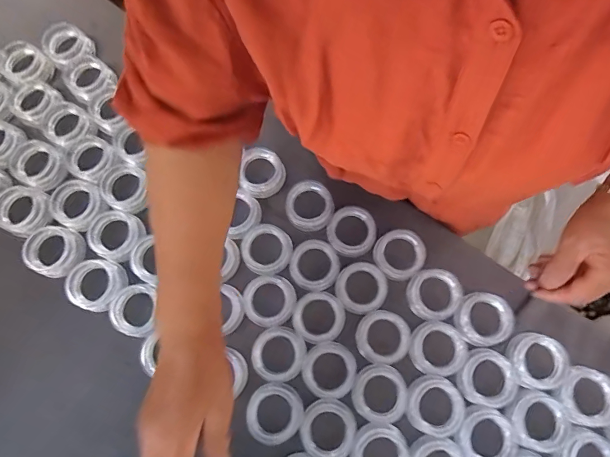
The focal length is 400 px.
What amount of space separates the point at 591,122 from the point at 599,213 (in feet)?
0.477

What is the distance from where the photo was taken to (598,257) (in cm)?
34.2

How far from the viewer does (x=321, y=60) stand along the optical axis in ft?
0.800

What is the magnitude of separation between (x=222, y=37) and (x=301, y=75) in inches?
2.20

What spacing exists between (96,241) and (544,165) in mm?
538

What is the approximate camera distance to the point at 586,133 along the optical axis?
0.800 ft

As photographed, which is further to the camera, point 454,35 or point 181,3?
point 181,3

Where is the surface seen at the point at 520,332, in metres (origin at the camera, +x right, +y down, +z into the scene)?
(0.283, 0.135, 0.509)

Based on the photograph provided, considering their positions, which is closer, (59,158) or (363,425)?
(363,425)

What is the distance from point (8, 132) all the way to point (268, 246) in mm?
422

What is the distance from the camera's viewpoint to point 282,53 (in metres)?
0.241

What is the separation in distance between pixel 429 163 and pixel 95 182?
0.479 m

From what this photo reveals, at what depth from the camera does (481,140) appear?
0.263 meters

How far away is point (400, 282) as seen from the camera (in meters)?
0.537

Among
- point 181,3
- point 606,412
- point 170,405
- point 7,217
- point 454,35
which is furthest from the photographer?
point 7,217

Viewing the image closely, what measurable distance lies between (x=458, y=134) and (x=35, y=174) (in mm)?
595

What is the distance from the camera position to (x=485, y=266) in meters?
0.536

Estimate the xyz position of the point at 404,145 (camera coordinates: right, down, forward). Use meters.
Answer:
(0.075, -0.062, 0.292)

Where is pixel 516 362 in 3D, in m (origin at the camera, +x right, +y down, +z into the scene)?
(0.266, 0.168, 0.489)

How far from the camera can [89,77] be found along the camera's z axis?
654 mm

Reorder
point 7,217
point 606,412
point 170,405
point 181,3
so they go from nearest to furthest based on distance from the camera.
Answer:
point 181,3 → point 170,405 → point 606,412 → point 7,217

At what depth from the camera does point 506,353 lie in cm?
50.2
